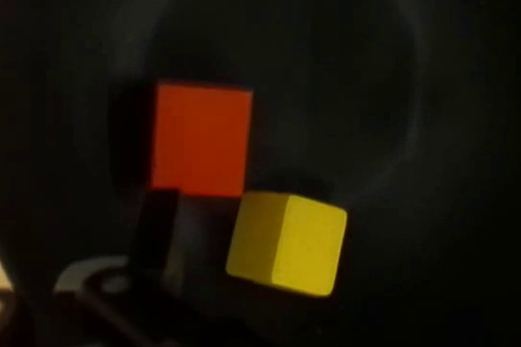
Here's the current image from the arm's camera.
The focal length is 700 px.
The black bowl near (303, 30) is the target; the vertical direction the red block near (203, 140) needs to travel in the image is up.
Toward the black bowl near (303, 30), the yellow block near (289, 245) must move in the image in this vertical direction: up.
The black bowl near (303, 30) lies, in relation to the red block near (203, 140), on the right side of it in the image.
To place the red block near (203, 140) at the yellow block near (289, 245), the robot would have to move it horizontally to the right in the image.
